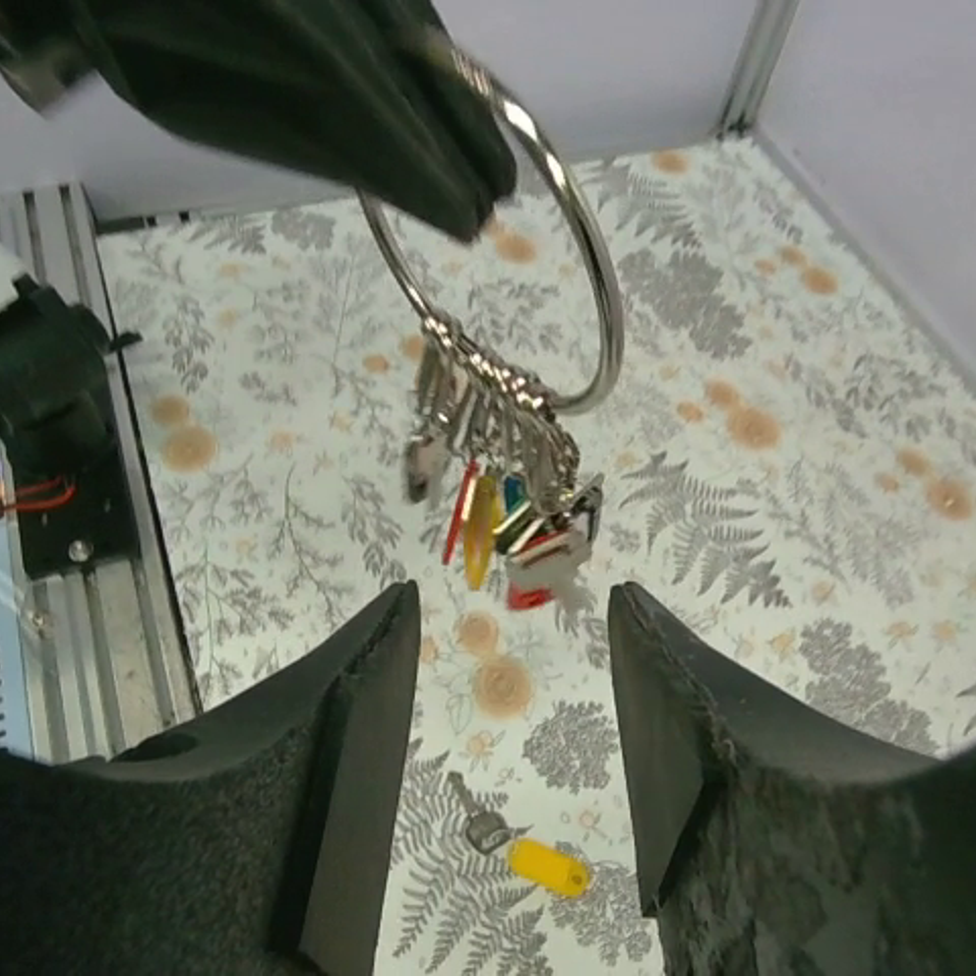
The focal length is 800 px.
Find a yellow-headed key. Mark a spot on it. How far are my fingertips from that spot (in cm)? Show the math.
Where the fingertips would meet: pixel (515, 597), depth ~ 14.9 cm
Yellow-headed key: pixel (537, 863), depth ~ 46.3 cm
Forward = object depth - fingertip depth = 46.3 - 14.9 = 31.4 cm
Right of the fingertips ~ 1.1 cm
Down from the fingertips ~ 19.5 cm
Total distance = sqrt(forward**2 + right**2 + down**2) = sqrt(31.4**2 + 1.1**2 + 19.5**2) = 37.0 cm
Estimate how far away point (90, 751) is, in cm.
46.7
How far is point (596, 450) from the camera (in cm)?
63.7
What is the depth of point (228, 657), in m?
0.509
